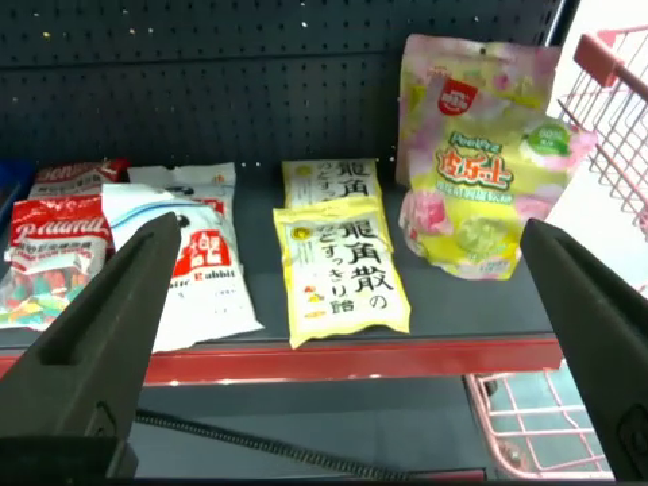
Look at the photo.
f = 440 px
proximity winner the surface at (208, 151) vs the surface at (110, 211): surface at (110, 211)
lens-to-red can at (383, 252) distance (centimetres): not in the image
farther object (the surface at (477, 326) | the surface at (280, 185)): surface at (280, 185)
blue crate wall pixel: not in this picture
